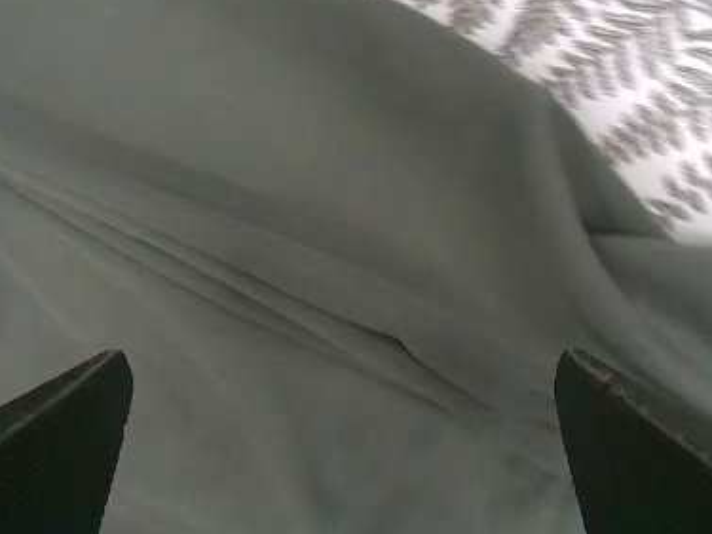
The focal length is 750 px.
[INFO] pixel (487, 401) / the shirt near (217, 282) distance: 82 millimetres.
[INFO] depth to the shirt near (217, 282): 212 millimetres.
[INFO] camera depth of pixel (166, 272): 215 millimetres.
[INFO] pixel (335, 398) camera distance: 214 millimetres.
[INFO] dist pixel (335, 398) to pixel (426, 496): 39 millimetres.
